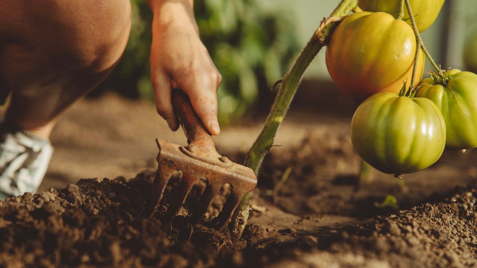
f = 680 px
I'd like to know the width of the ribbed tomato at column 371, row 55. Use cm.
8.5cm
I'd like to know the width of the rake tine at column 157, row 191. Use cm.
1.2cm
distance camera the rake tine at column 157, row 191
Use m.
0.625m
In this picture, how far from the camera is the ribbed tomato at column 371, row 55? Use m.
0.635m
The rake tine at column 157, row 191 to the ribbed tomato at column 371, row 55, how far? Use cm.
23.7cm
